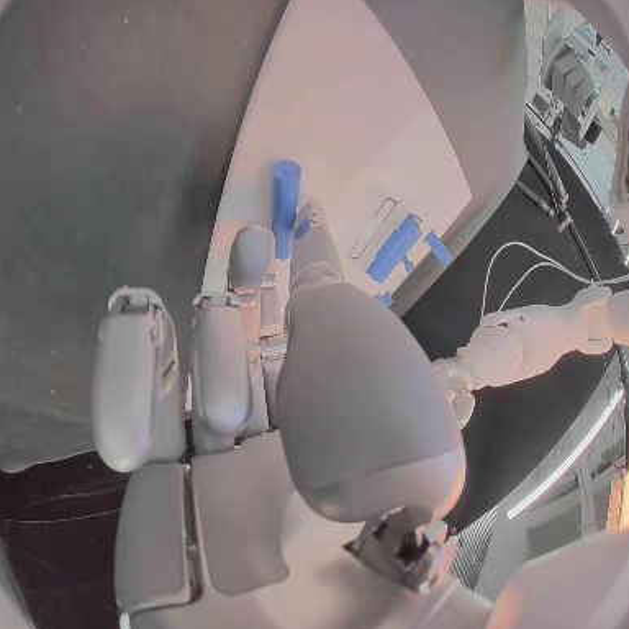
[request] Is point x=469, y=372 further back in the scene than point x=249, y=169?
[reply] yes
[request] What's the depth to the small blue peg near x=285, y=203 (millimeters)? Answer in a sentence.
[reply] The distance between the lens and the small blue peg near x=285, y=203 is 108 millimeters.
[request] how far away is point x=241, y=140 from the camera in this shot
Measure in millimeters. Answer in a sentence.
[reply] The distance between the lens and point x=241, y=140 is 81 millimeters.
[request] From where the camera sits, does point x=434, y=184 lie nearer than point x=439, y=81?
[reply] no
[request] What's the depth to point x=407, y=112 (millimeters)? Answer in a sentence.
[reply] In this image, the depth of point x=407, y=112 is roughly 113 millimeters.
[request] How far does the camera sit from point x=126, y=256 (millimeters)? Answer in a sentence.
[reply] The picture puts point x=126, y=256 at a depth of 88 millimeters.
